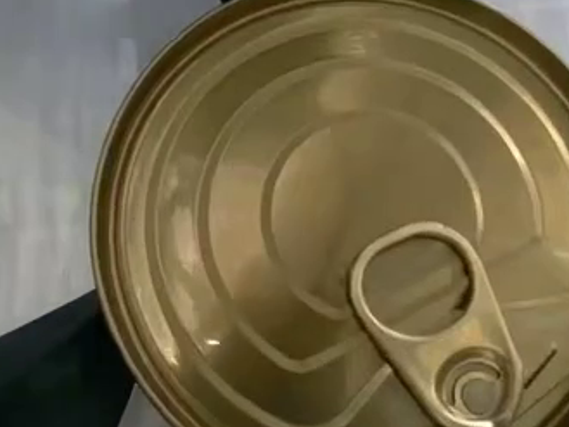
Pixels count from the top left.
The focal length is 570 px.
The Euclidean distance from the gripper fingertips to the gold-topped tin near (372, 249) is 3.5cm.
